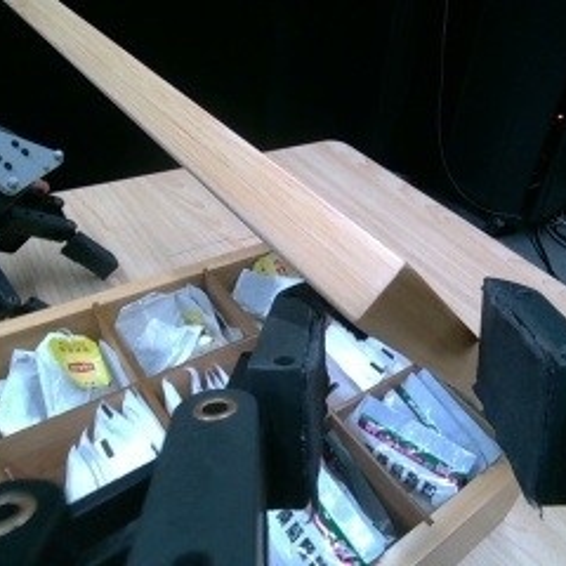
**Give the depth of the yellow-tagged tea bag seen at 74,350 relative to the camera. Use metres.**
Around 0.277 metres.

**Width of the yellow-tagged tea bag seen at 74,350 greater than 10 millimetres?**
Yes.

